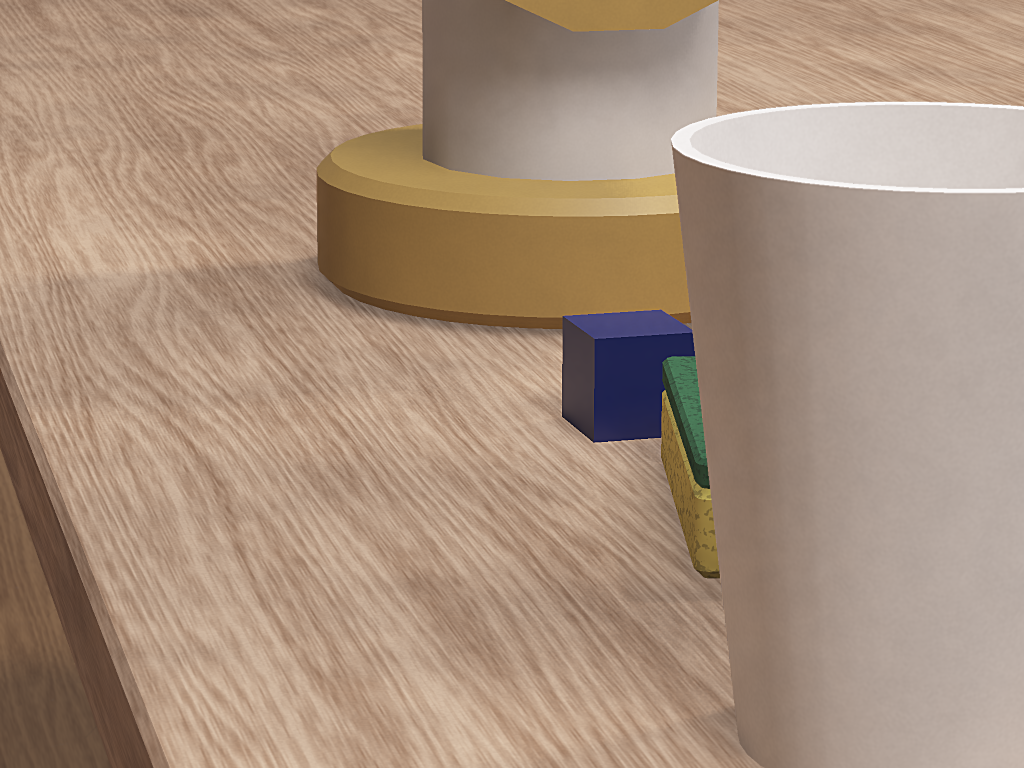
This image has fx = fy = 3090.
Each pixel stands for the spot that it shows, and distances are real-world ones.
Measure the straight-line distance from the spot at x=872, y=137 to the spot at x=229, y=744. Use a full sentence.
The spot at x=872, y=137 and the spot at x=229, y=744 are 153 millimeters apart.

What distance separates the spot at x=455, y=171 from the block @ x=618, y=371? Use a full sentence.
The distance from the spot at x=455, y=171 to the block @ x=618, y=371 is 151 millimeters.

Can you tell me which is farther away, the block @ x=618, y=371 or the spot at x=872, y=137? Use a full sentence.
Of the pair the block @ x=618, y=371 and the spot at x=872, y=137, the one farther out is the block @ x=618, y=371.

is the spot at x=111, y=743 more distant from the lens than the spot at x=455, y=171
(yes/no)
No

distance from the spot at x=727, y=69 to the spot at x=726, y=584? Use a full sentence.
The 3D distance between the spot at x=727, y=69 and the spot at x=726, y=584 comes to 792 millimeters.

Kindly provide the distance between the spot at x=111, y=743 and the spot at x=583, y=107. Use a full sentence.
The distance from the spot at x=111, y=743 to the spot at x=583, y=107 is 299 millimeters.

